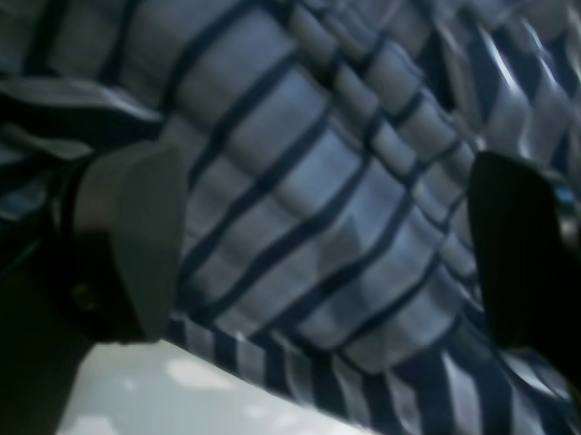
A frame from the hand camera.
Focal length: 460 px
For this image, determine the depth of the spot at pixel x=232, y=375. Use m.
About 0.246m

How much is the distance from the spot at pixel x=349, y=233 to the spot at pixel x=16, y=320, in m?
About 0.174m

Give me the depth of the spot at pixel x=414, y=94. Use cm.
About 20.3cm

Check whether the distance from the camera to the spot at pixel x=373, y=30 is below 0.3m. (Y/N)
Y

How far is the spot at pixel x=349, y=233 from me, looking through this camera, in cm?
About 22.6cm

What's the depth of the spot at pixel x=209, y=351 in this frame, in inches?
About 9.6in

